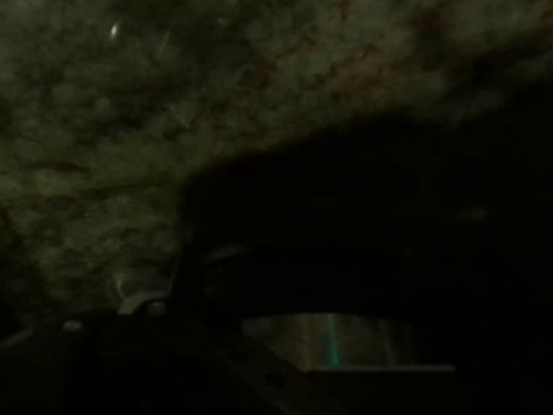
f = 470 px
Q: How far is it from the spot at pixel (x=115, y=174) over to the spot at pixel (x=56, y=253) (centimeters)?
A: Estimated: 5.3 cm.
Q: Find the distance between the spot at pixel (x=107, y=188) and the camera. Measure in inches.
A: Depth: 6.8 in.
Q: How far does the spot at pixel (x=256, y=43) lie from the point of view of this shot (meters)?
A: Its depth is about 0.142 m.
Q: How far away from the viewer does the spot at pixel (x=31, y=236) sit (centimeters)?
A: Maybe 18.8 cm.
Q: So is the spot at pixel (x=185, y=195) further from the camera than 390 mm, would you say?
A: Nope.
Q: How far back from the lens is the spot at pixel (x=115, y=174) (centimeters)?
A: About 16.9 cm from the camera.
